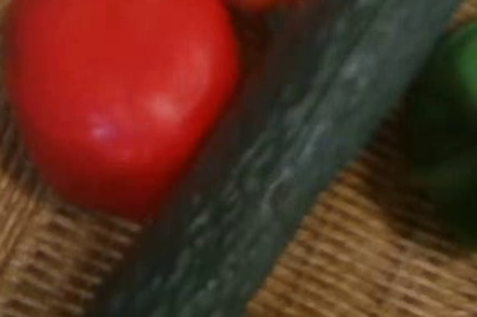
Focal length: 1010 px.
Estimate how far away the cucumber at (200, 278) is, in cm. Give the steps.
Physical span ≈ 3.3 cm
Edges: (141, 236), (242, 308)
Span in pixels = √((242 - 141)² + (308 - 236)²) = 124 px
Depth = focal length · physical span / span in pixels = 1010 · 3.3 / 124 = 26.9 cm
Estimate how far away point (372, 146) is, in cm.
34.0
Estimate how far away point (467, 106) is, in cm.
28.6
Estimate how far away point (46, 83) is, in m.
0.286
